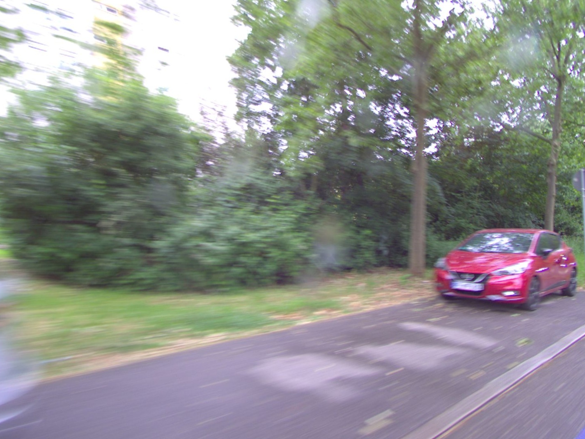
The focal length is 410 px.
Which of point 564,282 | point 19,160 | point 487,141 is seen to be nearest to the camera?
point 564,282

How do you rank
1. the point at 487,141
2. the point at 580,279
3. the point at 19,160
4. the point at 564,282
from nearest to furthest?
the point at 564,282 < the point at 19,160 < the point at 580,279 < the point at 487,141

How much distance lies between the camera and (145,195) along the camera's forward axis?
9631 mm

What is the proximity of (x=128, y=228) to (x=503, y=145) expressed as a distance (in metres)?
21.7

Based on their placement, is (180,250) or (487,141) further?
(487,141)

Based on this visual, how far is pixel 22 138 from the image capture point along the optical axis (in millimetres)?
10473

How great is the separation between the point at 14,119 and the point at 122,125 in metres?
3.41

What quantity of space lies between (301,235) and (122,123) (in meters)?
5.72

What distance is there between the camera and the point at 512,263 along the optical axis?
24.2 ft

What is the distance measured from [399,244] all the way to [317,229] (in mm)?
5153

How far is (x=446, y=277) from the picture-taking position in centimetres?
797

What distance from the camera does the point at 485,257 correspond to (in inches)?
303

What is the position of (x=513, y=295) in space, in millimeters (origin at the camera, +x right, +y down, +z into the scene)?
(3799, 1263, 7204)

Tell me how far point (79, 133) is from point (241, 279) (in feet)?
17.9

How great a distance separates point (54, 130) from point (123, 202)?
272 centimetres

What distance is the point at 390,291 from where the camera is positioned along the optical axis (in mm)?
9465

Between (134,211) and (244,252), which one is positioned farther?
(244,252)

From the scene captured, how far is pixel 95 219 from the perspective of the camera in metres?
9.83

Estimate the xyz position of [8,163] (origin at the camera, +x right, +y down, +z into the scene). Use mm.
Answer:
(-6562, -1235, 9103)

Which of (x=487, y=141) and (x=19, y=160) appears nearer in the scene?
(x=19, y=160)

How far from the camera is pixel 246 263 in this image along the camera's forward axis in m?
9.49

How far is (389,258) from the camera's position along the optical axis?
53.3ft

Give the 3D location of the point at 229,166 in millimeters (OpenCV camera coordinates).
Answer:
(-2469, -1997, 15839)
